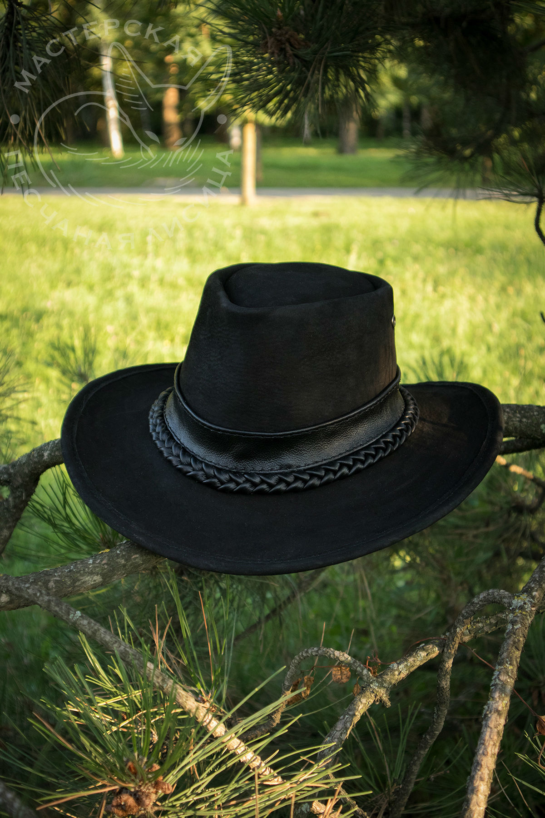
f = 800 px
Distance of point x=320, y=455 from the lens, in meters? Roughly 0.619 meters.
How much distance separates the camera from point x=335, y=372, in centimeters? Depth: 61.9 centimeters.
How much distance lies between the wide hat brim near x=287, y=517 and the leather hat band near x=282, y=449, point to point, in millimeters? roughly 54 millimeters
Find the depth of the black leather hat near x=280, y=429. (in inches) Estimated at 24.2 inches.
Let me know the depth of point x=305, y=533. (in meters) That's 0.582 meters.
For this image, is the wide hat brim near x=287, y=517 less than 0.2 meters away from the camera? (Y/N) N
